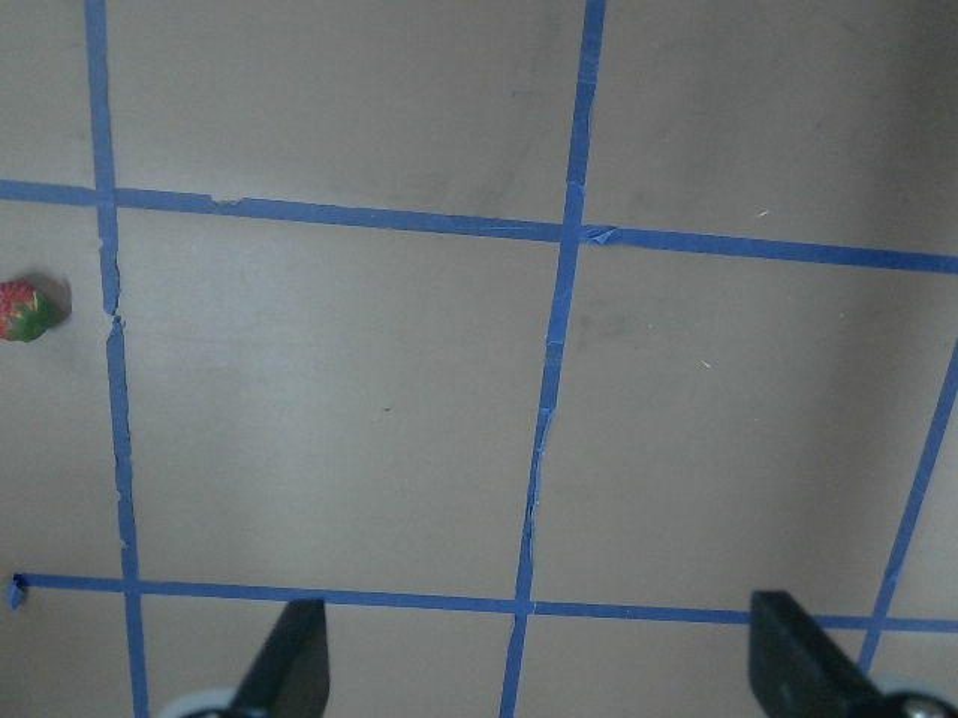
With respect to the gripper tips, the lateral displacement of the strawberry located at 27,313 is 24.4 cm to the left.
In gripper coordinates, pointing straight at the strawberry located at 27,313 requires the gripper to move up.
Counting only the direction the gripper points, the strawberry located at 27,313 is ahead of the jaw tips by 19.5 cm.
